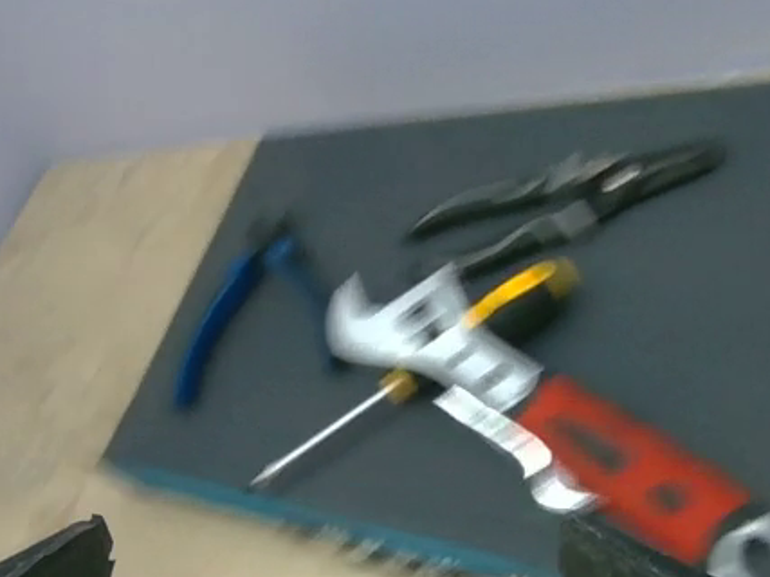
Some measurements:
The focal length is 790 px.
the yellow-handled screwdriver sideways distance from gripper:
Right 92 mm.
